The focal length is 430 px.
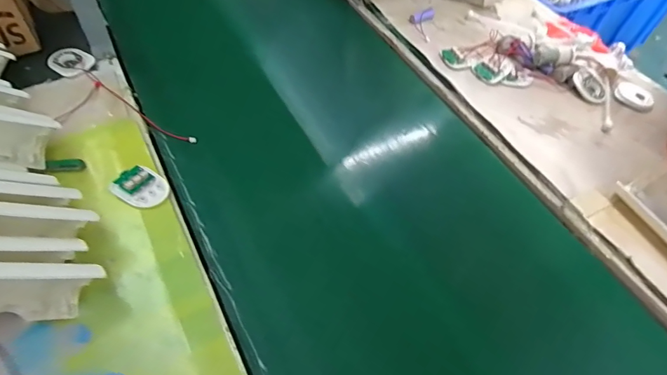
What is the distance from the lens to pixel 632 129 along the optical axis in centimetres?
64.0

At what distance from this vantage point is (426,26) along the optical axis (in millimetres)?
729

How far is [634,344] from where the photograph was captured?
0.612m

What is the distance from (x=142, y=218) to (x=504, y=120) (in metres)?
0.485

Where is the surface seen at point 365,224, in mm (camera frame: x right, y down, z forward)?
(62, 72, 819)

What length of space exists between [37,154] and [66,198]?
0.372 feet

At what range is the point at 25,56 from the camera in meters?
0.641

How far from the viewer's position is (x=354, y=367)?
737 mm

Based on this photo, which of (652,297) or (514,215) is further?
(514,215)

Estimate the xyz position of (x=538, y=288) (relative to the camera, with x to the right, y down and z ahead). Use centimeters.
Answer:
(33.6, 16.6, 69.5)

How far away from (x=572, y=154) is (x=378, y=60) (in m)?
0.469

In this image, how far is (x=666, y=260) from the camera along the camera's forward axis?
0.493 metres

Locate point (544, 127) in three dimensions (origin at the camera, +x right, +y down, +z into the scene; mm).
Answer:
(301, -86, 608)

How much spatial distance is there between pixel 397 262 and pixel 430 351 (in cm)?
16.2

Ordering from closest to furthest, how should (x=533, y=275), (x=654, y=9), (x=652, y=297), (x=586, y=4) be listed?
(x=652, y=297) → (x=533, y=275) → (x=586, y=4) → (x=654, y=9)

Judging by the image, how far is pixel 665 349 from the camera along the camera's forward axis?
0.588 meters

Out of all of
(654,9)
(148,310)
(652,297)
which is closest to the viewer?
(148,310)

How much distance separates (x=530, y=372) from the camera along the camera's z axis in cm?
68.0

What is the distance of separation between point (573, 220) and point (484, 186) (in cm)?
23.5

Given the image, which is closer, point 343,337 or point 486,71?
point 486,71

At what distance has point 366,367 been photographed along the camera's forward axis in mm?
740

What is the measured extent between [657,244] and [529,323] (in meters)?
0.252
